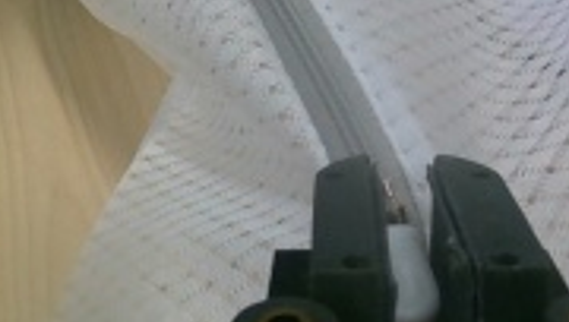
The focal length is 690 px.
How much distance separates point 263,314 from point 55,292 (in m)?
0.164

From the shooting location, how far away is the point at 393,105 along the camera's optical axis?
0.434ft

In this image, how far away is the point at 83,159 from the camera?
0.834 feet

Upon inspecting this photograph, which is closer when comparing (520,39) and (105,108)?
(520,39)

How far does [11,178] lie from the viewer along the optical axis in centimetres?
25.5

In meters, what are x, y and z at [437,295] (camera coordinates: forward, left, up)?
(0.086, -0.020, -0.017)

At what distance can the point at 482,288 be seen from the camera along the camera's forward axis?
0.236 ft

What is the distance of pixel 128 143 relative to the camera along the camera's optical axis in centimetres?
25.5

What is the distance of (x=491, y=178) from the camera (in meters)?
0.094

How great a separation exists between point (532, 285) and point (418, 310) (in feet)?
0.057

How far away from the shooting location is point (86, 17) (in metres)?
0.313

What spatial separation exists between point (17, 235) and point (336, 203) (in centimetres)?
17.6

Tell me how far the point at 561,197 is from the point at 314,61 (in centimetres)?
7.9

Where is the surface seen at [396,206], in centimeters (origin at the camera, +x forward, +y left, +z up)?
(10.8, -1.8, -0.7)

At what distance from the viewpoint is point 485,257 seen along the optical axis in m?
0.074

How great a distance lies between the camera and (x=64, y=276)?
222mm

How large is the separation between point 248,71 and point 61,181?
0.388ft

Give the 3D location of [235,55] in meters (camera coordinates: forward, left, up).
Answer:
(0.162, 0.011, 0.025)

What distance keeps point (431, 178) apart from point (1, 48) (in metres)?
0.261
